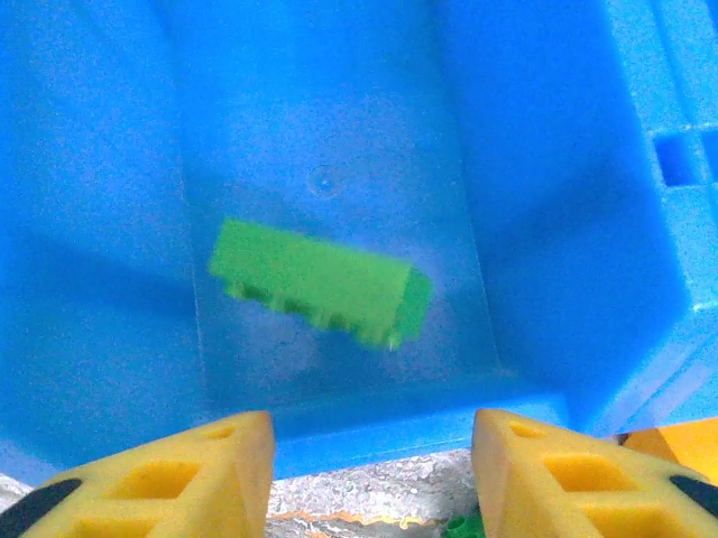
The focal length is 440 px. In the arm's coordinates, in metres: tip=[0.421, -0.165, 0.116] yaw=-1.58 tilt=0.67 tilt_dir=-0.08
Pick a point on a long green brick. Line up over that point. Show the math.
Long green brick: pixel (319, 280)
Spot straight below the gripper: (362, 412)
Error right in the picture ~ -0.014 m
Error up in the picture ~ 0.041 m
Picture right, in the arm's axes = (cos(yaw), sin(yaw)) = (cos(-1.58), sin(-1.58)) = (-0.009, -1.000)
Picture up, in the arm's axes = (-sin(yaw), cos(yaw)) = (1.000, -0.009)
Move = error right * picture right + error up * picture up = -0.014 * (-0.009, -1.000) + 0.041 * (1.000, -0.009) = (0.041, 0.014) m
New position = tip + move = (0.421, -0.165) + (0.041, 0.014) = (0.462, -0.151) m
Distance to move = sqrt(0.041**2 + 0.014**2) = 0.043 m
Lined up to begin with (within 0.02 m)? 0.043 >= 0.02, so no
